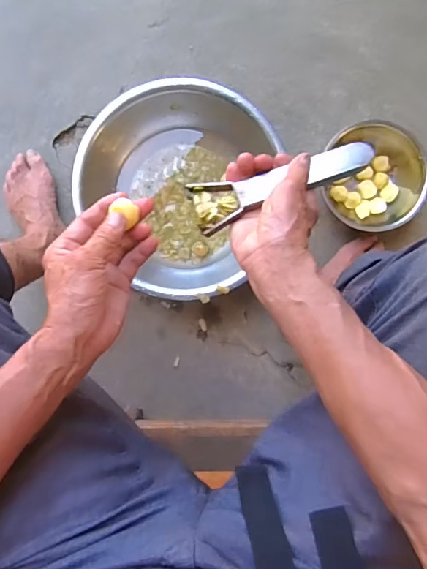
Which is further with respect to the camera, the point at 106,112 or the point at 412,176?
the point at 412,176

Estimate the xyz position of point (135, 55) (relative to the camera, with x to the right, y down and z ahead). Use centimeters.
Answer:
(-14.7, -43.3, 82.5)

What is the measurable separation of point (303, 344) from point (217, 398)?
1.617 ft

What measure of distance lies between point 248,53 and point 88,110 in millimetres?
321

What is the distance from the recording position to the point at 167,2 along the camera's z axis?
2.685 feet

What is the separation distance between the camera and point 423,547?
29.9 cm

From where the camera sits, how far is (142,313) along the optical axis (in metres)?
0.826

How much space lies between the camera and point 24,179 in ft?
2.573

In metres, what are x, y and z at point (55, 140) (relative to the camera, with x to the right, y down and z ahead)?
(-0.293, -0.267, 0.809)

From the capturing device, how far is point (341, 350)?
13.71 inches

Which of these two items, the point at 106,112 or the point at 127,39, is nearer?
the point at 106,112

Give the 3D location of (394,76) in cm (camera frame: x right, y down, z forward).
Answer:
(35.7, -41.0, 86.2)

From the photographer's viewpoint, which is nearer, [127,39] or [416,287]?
[416,287]

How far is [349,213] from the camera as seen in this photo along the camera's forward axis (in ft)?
2.734

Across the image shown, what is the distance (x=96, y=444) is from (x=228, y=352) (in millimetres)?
422

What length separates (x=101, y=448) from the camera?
43.2cm

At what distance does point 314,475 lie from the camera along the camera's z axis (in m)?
0.413

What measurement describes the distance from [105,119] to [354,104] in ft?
1.505

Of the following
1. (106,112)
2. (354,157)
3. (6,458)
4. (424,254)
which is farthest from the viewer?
(106,112)

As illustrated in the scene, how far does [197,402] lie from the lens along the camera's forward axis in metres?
0.826

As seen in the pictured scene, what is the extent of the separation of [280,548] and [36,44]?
887 millimetres

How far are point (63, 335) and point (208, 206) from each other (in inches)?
7.49

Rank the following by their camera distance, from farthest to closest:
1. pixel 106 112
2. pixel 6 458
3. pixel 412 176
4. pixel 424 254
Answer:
pixel 412 176
pixel 106 112
pixel 424 254
pixel 6 458
